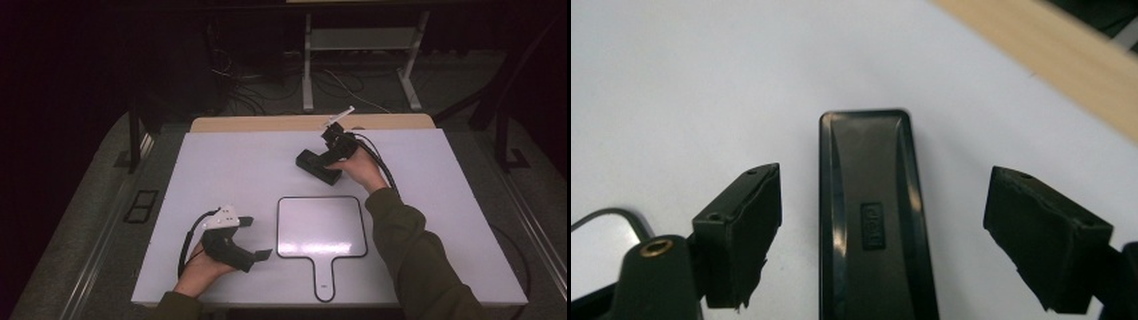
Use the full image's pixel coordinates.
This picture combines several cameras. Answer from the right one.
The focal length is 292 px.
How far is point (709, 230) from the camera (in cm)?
6.4
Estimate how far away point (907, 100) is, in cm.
19.4
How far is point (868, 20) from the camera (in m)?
0.225
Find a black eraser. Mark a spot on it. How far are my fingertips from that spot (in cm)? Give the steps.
Where the fingertips would meet: at (876, 176), depth ≈ 11.2 cm
Black eraser: at (875, 220), depth ≈ 13.2 cm
Ahead = object depth − fingertip depth = 13.2 − 11.2 = 2.0 cm
Right of the fingertips ≈ 0.1 cm
Down from the fingertips ≈ 2.1 cm
Distance = √(ahead² + right² + down²) = √(2.0² + 0.1² + 2.1²) = 2.9 cm
